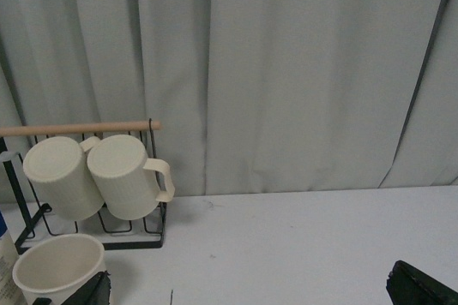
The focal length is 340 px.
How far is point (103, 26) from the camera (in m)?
0.450
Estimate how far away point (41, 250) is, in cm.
39.0
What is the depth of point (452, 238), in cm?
51.8
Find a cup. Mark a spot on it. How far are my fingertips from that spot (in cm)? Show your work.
Where the fingertips would meet: pixel (234, 273), depth ~ 10.0 cm
Cup: pixel (120, 166), depth ~ 41.7 cm
Ahead = object depth - fingertip depth = 41.7 - 10.0 = 31.7 cm
Right of the fingertips ~ -11.5 cm
Down from the fingertips ~ -6.0 cm
Distance = sqrt(ahead**2 + right**2 + down**2) = sqrt(31.7**2 + (-11.5)**2 + (-6.0)**2) = 34.3 cm
